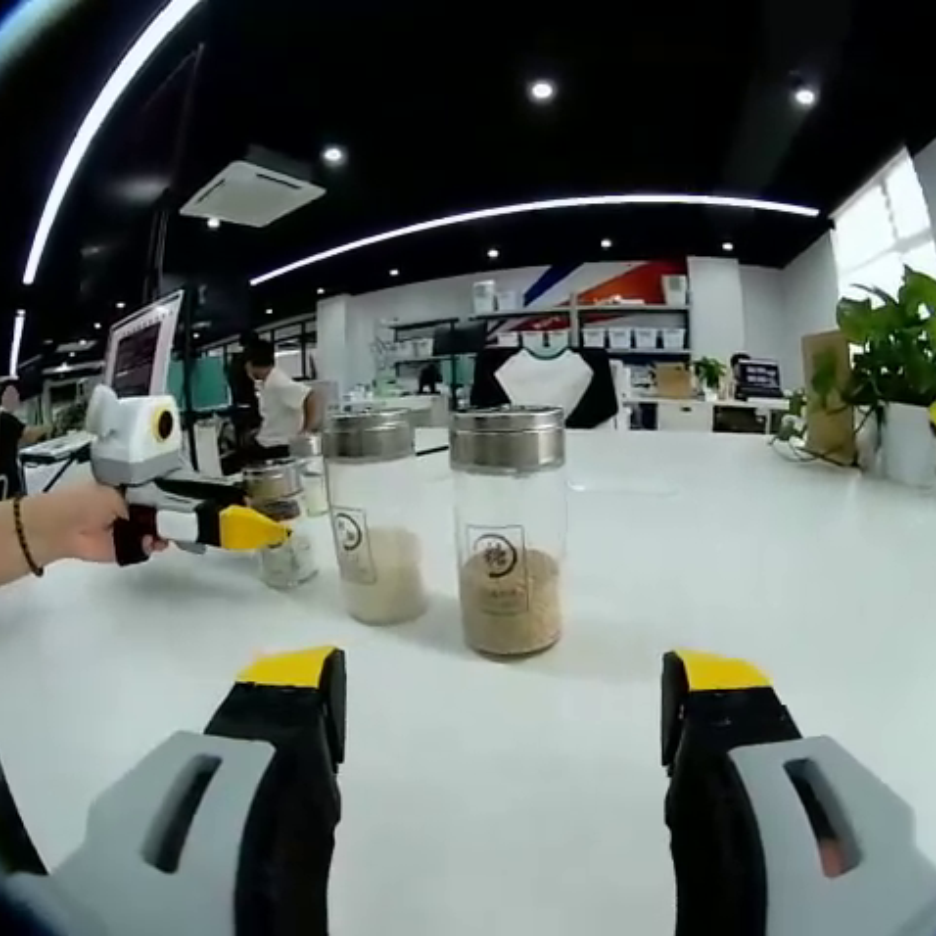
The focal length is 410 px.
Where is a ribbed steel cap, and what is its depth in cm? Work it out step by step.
Pixel: (517, 435)
Endpoints: (451, 438), (564, 438)
Apparent size = 564 - 451 = 113 px
True size ~ 5.0 cm
Distance from the camera = focal length * true size / apparent size = 410 * 5.0 / 113 = 18.1 cm
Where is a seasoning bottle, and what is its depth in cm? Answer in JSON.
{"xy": [286, 562], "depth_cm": 25.5}
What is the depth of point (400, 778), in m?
0.117
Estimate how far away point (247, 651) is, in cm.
18.3
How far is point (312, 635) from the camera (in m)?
0.207
